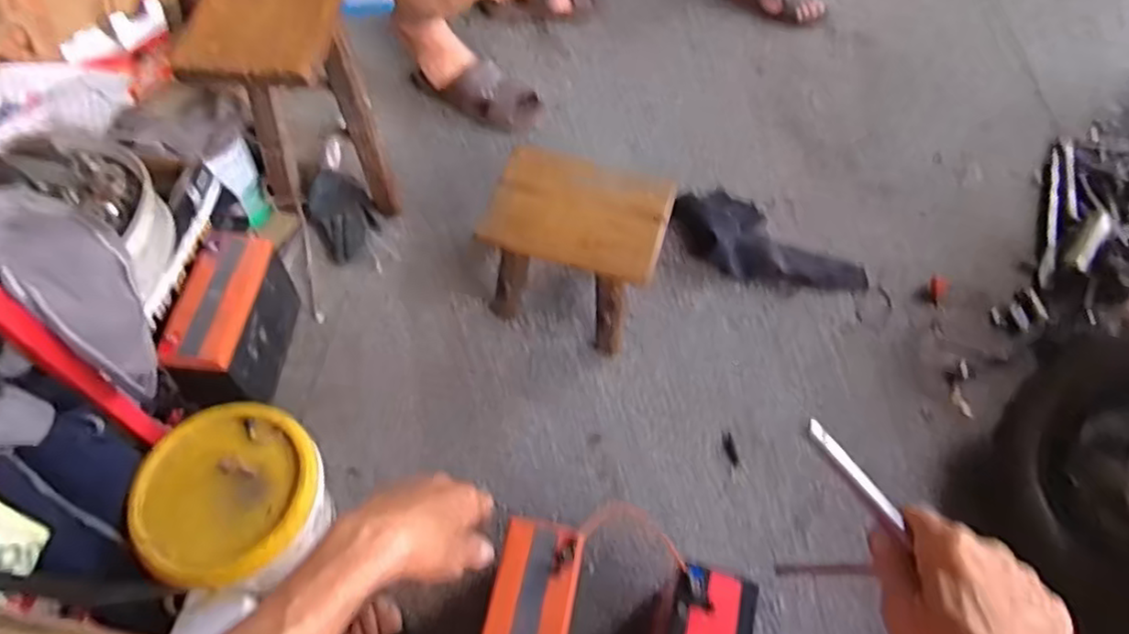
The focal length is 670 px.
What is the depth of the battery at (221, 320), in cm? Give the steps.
Edges: (226, 231), (226, 403)
Physical span ≈ 21.5 cm
Span in the image = 403 − 231 = 172 px
Distance from the camera = focal length × physical span ÷ span in the image = 670 × 21.5 ÷ 172 = 83.8 cm
